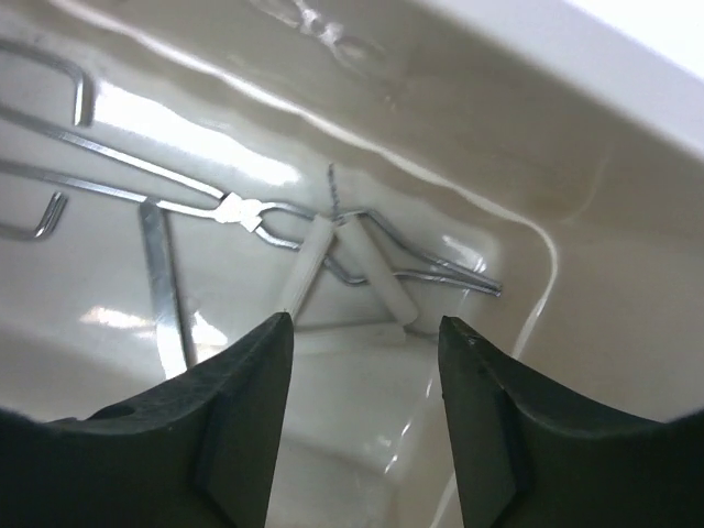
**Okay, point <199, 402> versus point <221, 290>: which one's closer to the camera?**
point <199, 402>

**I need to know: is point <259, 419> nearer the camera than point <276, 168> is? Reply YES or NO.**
YES

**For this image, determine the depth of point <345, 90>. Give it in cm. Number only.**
20.2

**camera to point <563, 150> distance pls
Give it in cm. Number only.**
20.6

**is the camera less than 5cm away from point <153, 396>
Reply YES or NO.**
NO

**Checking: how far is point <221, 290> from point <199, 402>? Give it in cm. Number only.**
13.9

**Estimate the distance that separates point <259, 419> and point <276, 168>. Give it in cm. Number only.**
12.7

